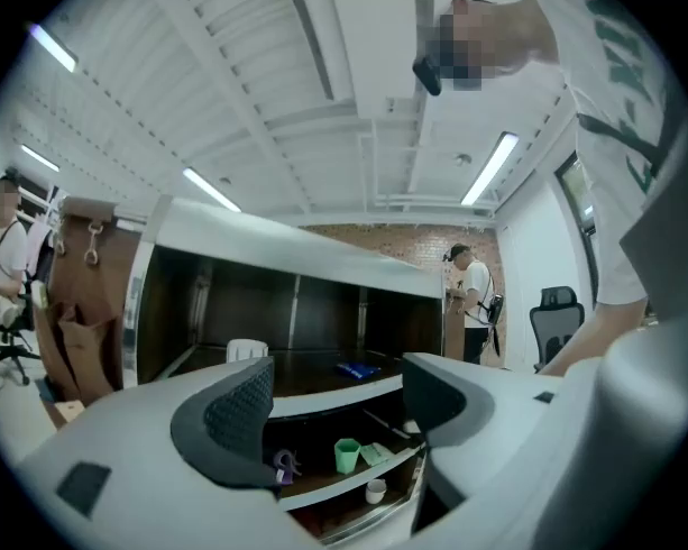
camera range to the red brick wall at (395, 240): 2.8 m
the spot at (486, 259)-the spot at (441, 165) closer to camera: The spot at (441, 165)
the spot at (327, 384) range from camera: 0.4 m
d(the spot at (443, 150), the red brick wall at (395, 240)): 1.5 m
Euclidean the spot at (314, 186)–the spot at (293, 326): 2.7 m
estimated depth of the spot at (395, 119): 1.4 m
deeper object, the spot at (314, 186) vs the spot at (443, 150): The spot at (314, 186)
